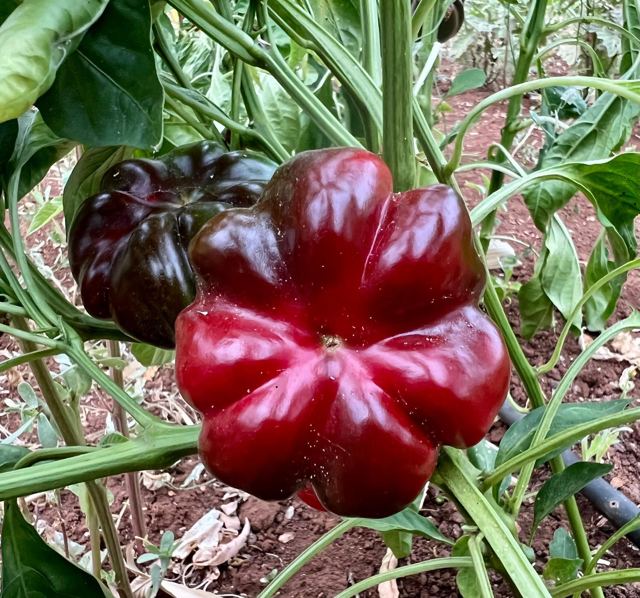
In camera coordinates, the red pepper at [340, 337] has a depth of 25 cm.
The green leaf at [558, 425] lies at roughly 30 cm from the camera.
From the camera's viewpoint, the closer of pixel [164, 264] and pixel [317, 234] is pixel [317, 234].
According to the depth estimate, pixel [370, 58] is 31 cm from the camera.
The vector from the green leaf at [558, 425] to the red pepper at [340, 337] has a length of 9 cm.
